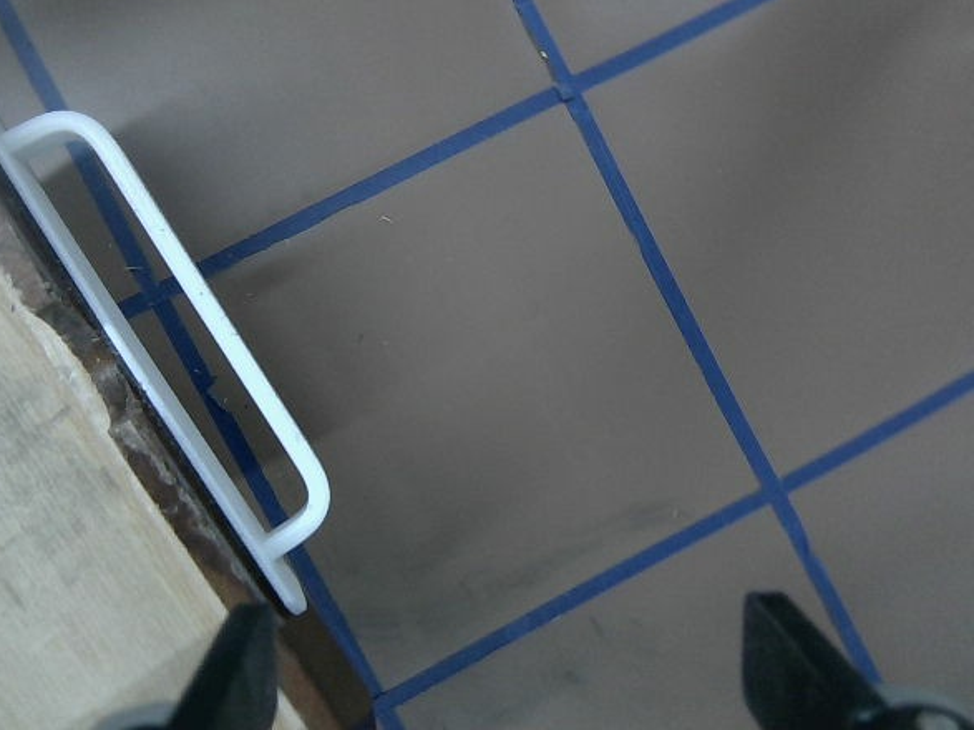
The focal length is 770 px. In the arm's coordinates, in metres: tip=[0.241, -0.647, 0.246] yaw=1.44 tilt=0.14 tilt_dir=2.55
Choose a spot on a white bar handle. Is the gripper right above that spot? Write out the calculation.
White bar handle: pixel (14, 145)
Spot straight below the gripper: (443, 457)
Offset right in the picture: about -0.147 m
Offset up in the picture: about 0.126 m
Picture right, in the arm's axes = (cos(yaw), sin(yaw)) = (cos(1.44), sin(1.44)) = (0.130, 0.991)
Picture up, in the arm's axes = (-sin(yaw), cos(yaw)) = (-0.991, 0.130)
Move = offset right * picture right + offset up * picture up = -0.147 * (0.130, 0.991) + 0.126 * (-0.991, 0.130) = (-0.144, -0.129) m
Target = tip + move = (0.241, -0.647) + (-0.144, -0.129) = (0.097, -0.776) m
Length of the move = sqrt((-0.144)^2 + (-0.129)^2) = 0.193 m
Lined up (within 0.02 m)? 0.193 >= 0.02, so no
